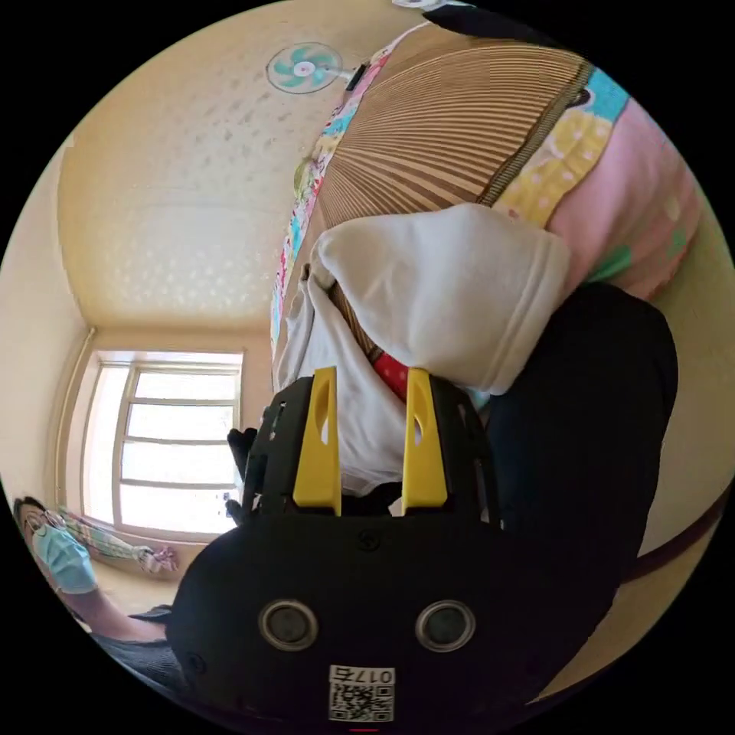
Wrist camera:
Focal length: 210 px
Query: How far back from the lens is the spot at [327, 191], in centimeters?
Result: Approximately 60.3 centimeters.
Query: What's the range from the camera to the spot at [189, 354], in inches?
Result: 75.4 inches.
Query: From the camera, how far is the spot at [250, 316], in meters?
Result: It's roughly 2.125 meters from the lens.
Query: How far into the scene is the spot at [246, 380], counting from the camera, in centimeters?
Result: Looks like 205.8 centimeters.
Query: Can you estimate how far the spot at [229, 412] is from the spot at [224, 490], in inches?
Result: Best guess: 32.6 inches.
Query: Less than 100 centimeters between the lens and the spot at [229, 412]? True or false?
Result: False
